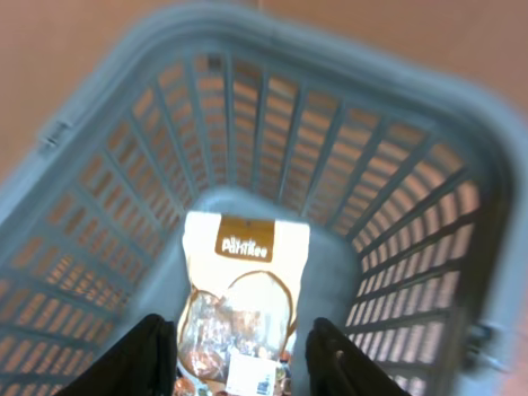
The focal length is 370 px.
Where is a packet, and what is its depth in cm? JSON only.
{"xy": [245, 253], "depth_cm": 45.4}
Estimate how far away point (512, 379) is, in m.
0.42
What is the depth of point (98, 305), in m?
0.37
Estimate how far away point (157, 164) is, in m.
0.36
